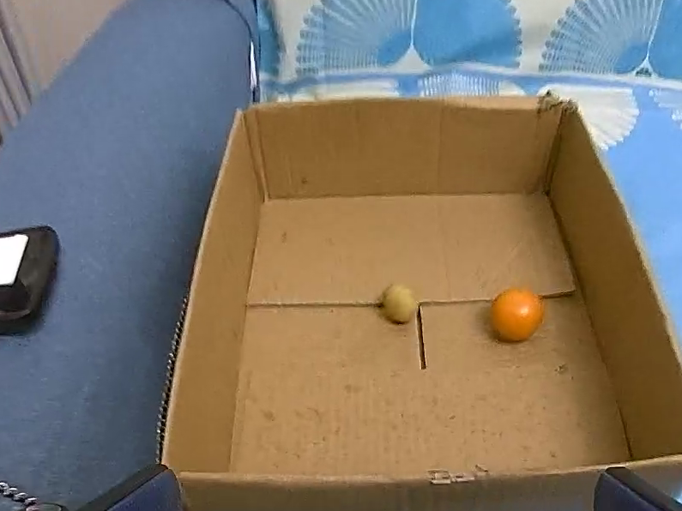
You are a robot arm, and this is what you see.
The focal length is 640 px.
Which would leave less of the scene visible when the robot holds it up to its camera, the small orange fruit at pixel [516, 312] or the cardboard box at pixel [340, 443]?
The cardboard box.
If a sorter got both items wrong, which would it have put in the 'large' bin: the cardboard box at pixel [340, 443] or the small orange fruit at pixel [516, 312]?
The small orange fruit.
